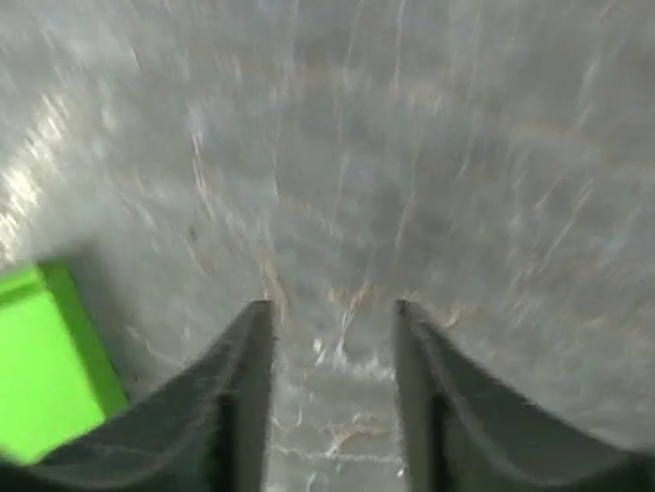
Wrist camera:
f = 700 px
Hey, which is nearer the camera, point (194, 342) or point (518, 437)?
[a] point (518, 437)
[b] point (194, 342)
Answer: a
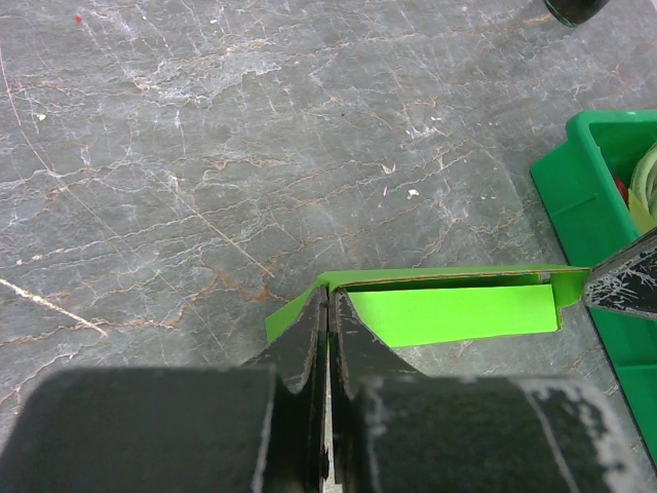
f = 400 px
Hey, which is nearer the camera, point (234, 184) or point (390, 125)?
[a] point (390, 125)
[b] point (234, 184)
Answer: b
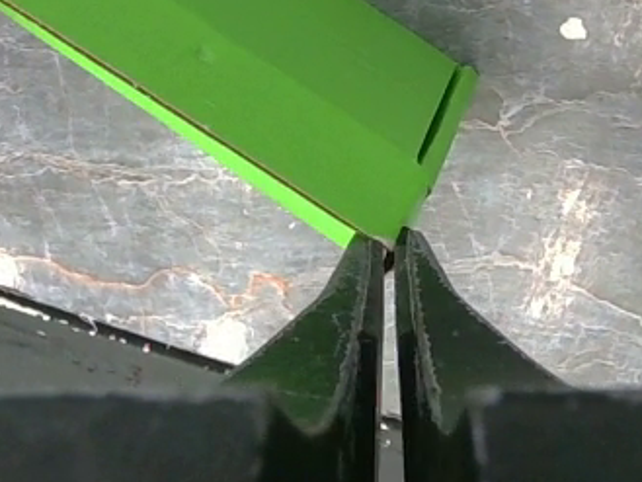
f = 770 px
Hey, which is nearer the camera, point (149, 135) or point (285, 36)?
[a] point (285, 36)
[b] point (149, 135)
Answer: a
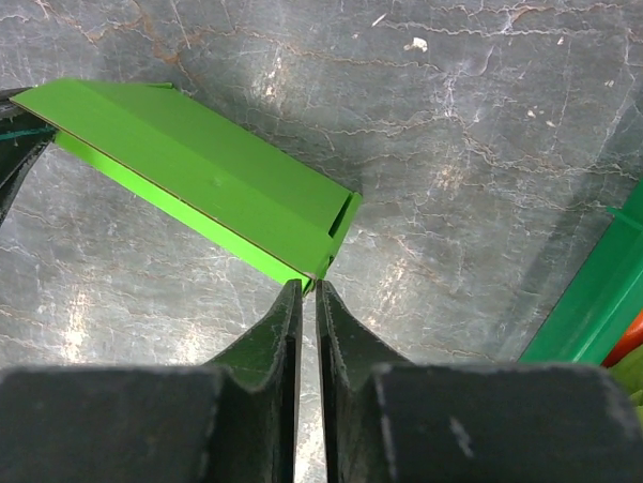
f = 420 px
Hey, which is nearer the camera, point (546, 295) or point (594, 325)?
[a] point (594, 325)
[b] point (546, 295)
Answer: a
